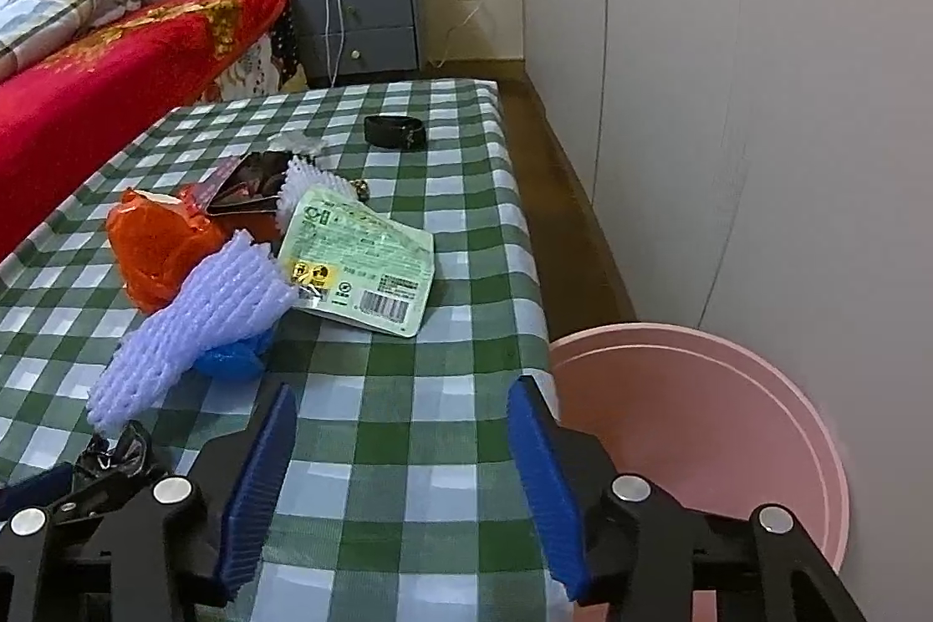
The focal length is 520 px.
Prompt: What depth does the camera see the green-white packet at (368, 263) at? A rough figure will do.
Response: 32 centimetres.

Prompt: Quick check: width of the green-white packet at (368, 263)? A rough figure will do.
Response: 10 centimetres.

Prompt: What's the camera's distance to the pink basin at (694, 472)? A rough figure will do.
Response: 35 centimetres.

